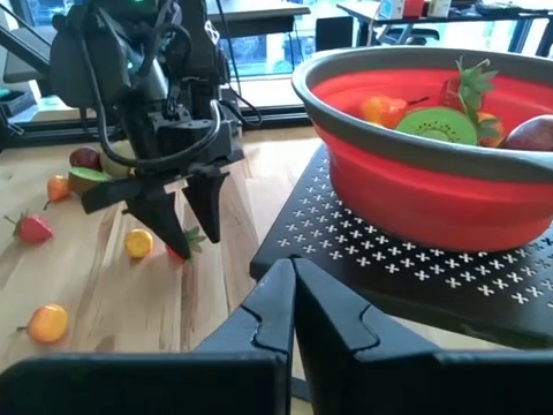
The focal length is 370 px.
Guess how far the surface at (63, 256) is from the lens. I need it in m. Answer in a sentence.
The surface at (63, 256) has a depth from the camera of 0.410 m.
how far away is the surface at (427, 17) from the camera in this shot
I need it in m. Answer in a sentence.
Measured from the camera, the surface at (427, 17) is 2.127 m away.
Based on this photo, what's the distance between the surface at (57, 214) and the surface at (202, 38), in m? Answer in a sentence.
Taking depth into account, the surface at (57, 214) and the surface at (202, 38) are 0.324 m apart.
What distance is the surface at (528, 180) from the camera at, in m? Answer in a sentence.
In this image, the depth of the surface at (528, 180) is roughly 0.153 m.
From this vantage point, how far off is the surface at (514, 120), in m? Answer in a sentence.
Along the camera's viewing axis, the surface at (514, 120) is 0.279 m out.
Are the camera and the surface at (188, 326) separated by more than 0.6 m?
Nope.
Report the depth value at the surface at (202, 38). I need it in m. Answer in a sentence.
From the lens, the surface at (202, 38) is about 0.550 m away.
